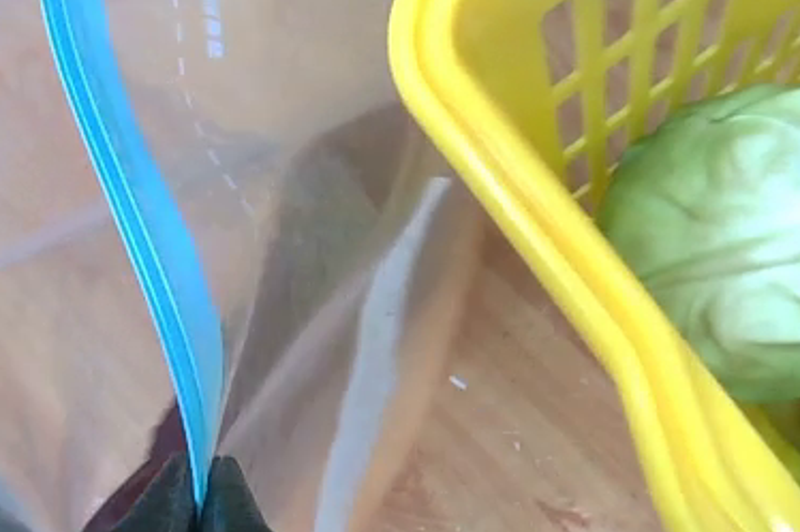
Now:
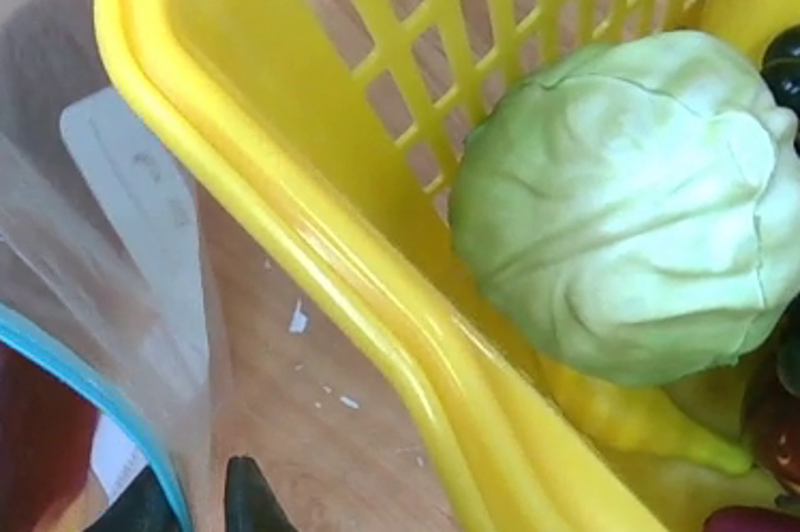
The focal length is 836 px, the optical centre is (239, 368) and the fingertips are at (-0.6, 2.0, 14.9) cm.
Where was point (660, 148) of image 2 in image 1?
out of view
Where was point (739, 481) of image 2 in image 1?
out of view
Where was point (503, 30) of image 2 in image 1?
[682, 63]
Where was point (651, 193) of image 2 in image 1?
out of view
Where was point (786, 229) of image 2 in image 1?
out of view
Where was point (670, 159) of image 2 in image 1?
out of view
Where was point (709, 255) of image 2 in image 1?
out of view
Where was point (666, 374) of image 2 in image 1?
[780, 394]
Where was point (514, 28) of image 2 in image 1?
[691, 61]
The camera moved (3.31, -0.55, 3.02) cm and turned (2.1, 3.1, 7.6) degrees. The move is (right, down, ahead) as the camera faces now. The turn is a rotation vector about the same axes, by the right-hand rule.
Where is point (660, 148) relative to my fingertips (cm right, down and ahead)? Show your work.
In image 1: out of view, so can't triangulate
Depth ≈ 19.7 cm
Right of the camera = (x - centre x) × depth / focal length = (660 - 239) × 19.7 / 836 = 9.9 cm
Down from the camera = (y - centre y) × depth / focal length = (148 - 368) × 19.7 / 836 = -5.2 cm
From the fingertips = (right, down, depth) - fingertips = (9.9, -5.2, 19.7) - (-0.6, 2.0, 14.9) = (10.5, -7.2, 4.8) cm
Between the fingers? no
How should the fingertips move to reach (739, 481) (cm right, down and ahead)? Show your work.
In image 1: out of view, so can't triangulate
Depth ≈ 30.0 cm
Right of the camera ≈ 18.2 cm
Down from the camera ≈ 4.1 cm
From the fingertips = (right, down, depth) - fingertips = (18.2, 4.1, 30.0) - (-0.6, 2.0, 14.9) = (18.8, 2.1, 15.1) cm
Between the fingers? no
